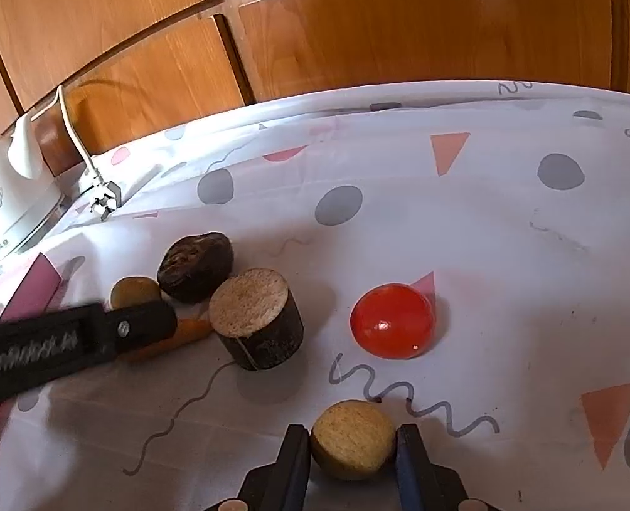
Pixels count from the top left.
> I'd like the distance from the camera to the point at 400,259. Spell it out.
seven inches
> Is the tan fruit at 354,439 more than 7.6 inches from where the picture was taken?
no
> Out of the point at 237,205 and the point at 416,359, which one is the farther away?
the point at 237,205
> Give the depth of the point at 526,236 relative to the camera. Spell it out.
seven inches
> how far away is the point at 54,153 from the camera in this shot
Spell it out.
nineteen inches
